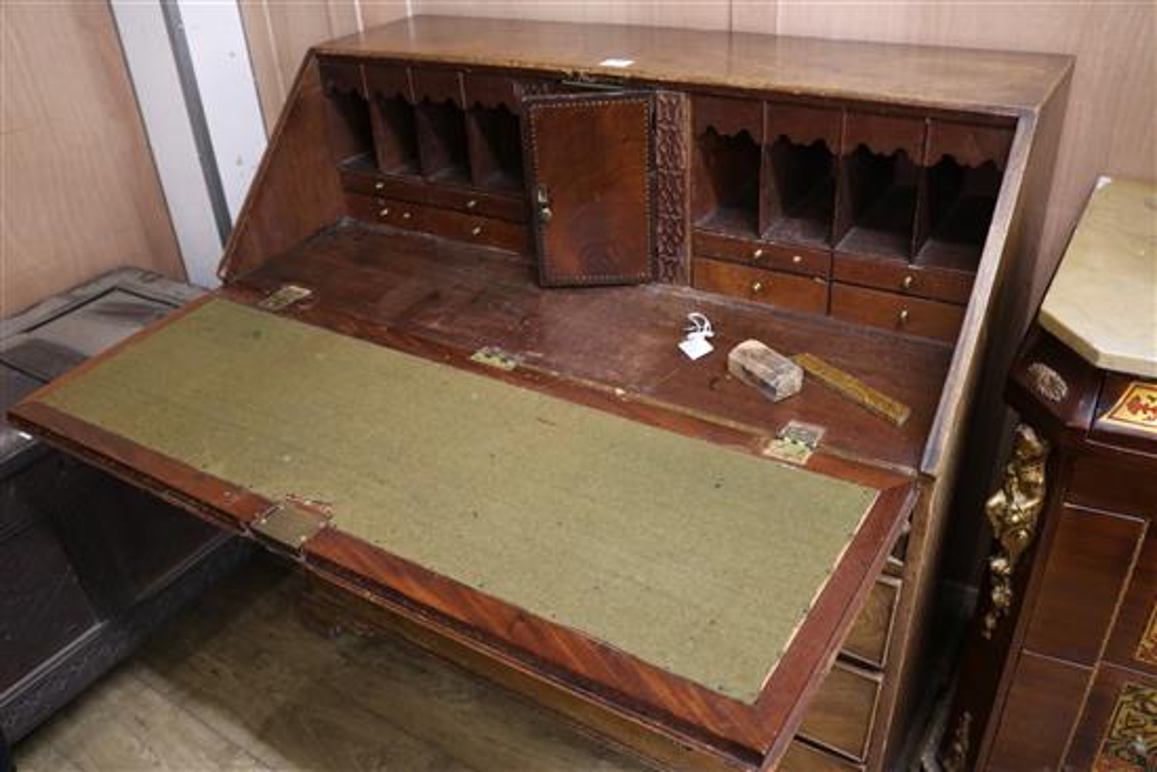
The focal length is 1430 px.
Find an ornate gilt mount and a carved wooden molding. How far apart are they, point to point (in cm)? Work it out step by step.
Ornate gilt mount: pixel (1015, 518), depth ≈ 169.6 cm
Carved wooden molding: pixel (672, 186), depth ≈ 185.4 cm
Difference across the image ≈ 57.6 cm
Depth difference = 185.4 - 169.6 = 15.8 cm
Straight-line distance = √(difference across the image² + depth difference²) = √(57.6² + 15.8²) = 59.7 cm
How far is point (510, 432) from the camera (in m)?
1.66
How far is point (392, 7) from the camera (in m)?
2.28
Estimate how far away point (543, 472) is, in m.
1.59
